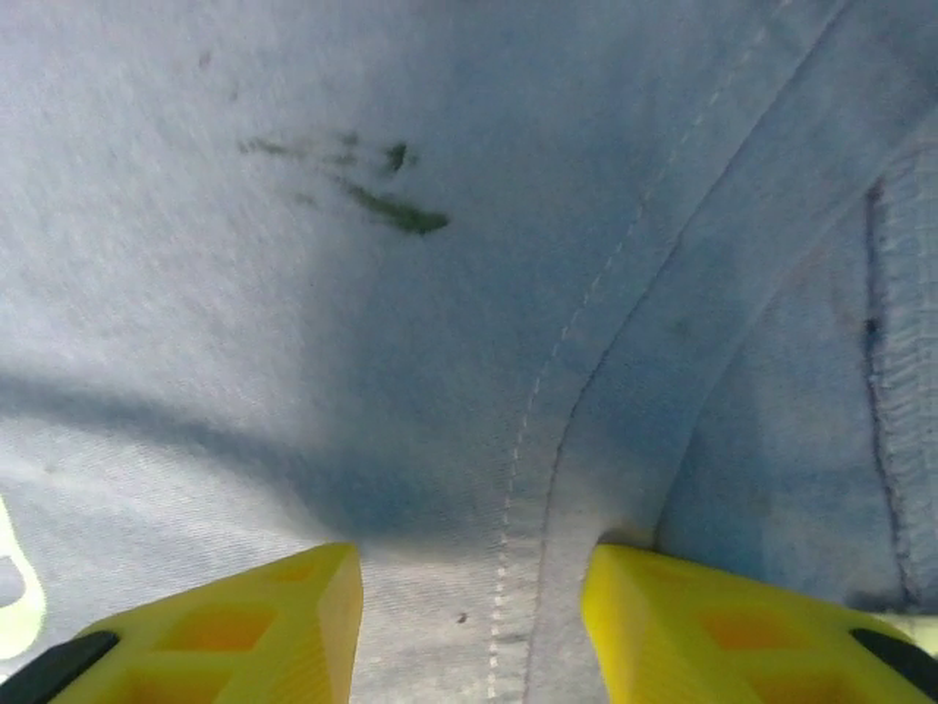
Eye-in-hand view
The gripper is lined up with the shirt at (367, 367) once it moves 1.8 centimetres to the left and 3.1 centimetres up.
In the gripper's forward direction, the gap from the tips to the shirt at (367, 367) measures 1.2 centimetres.
